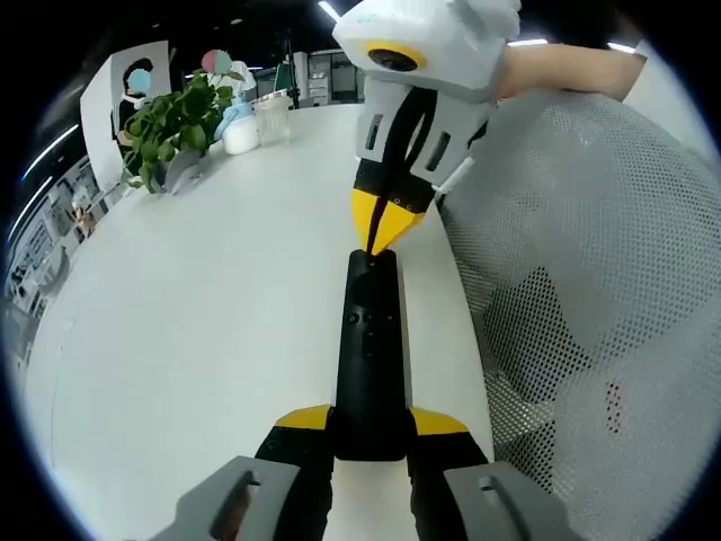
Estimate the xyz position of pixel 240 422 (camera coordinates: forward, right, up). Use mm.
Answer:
(113, -82, -80)

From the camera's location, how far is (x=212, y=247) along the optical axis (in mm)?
217

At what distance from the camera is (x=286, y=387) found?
0.13 meters

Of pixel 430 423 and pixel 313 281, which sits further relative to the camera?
pixel 313 281

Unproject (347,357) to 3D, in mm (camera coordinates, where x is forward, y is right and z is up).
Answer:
(133, -15, -38)

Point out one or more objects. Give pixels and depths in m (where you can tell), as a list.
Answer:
- green potted plant [169,124]
- long black plastic remote control [370,361]: 0.128 m
- white table [192,338]: 0.147 m
- grey mesh chair [586,293]

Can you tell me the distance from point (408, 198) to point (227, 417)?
18.0 centimetres

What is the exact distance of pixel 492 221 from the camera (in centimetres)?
19.6

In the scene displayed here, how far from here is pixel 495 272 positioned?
18.9 cm

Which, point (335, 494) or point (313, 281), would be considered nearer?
point (335, 494)

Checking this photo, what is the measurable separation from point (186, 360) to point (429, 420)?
0.17m

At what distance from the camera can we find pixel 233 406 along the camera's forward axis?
119mm

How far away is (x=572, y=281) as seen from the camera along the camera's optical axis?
12.1cm

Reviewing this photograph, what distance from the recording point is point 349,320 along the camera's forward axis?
0.15 meters

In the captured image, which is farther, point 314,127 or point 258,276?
point 314,127

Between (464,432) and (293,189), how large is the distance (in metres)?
0.32

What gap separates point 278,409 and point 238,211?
0.837ft

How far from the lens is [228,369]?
0.442 feet
